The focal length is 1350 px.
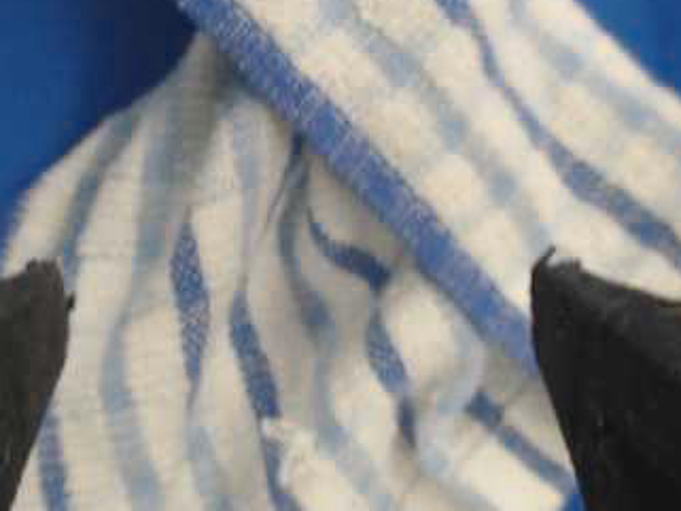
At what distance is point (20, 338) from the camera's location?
0.146 metres

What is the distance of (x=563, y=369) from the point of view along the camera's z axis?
151mm

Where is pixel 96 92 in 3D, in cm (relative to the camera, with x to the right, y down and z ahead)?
(-4.2, -2.8, 23.2)

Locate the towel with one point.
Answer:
(323,174)

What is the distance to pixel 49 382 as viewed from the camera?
0.161 metres

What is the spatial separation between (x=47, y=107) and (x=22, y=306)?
93 millimetres

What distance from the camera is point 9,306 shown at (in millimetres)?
143

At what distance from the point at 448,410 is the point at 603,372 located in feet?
0.282

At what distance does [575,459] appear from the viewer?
14.8 cm

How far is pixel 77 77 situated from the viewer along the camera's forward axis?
23.2cm

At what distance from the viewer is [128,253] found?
0.709ft

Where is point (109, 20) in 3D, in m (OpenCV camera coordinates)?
(-0.040, -0.041, 0.232)

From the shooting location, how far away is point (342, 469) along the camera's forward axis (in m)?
0.218
